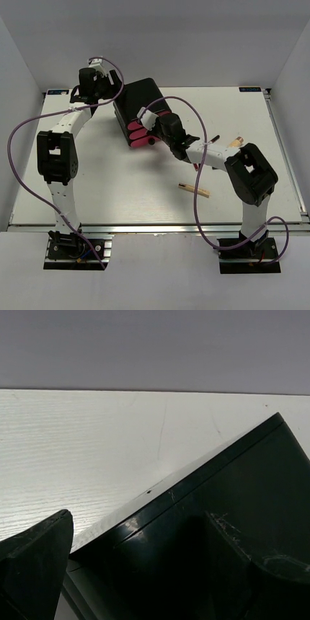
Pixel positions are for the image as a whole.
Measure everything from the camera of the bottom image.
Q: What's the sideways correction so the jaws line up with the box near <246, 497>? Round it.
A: 0.06 m right to line up with the box near <246, 497>.
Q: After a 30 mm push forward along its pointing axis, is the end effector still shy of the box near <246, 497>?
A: no
